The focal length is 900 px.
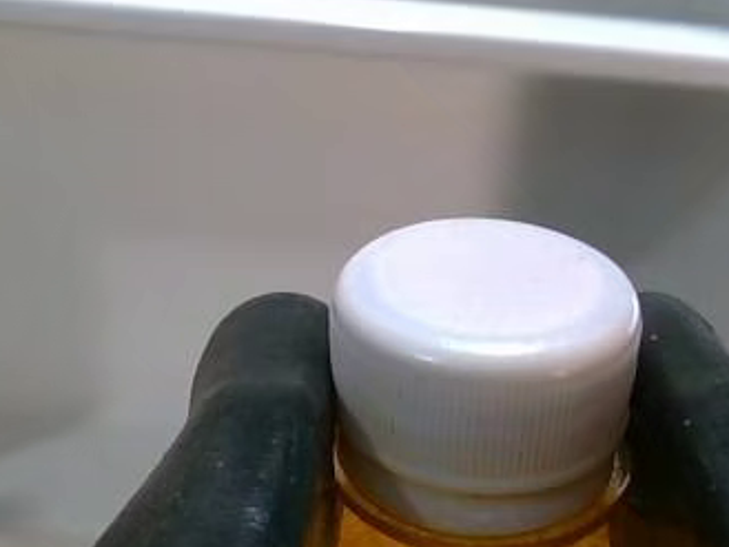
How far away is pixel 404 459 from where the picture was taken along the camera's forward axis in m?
0.076

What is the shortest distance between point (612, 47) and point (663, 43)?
0.016 meters

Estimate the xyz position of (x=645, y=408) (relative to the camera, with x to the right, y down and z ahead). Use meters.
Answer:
(0.025, 0.012, 0.079)

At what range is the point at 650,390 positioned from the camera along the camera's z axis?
0.079m

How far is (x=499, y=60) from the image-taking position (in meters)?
0.274

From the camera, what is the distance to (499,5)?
26.3 cm

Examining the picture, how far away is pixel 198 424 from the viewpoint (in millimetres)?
72

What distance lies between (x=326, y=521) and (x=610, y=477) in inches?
1.06

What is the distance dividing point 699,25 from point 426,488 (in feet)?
0.769

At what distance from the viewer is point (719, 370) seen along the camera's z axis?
7.7cm

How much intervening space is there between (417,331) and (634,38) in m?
0.224

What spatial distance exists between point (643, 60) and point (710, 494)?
0.231 m

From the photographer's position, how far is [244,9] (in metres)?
0.262

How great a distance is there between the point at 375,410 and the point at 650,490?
0.025 meters

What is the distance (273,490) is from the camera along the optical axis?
64 millimetres

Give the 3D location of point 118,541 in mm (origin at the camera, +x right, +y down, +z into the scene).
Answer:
(-17, 18, 62)

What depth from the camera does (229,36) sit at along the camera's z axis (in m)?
0.266

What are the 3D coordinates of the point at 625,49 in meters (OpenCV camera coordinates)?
(0.079, -0.068, 0.271)
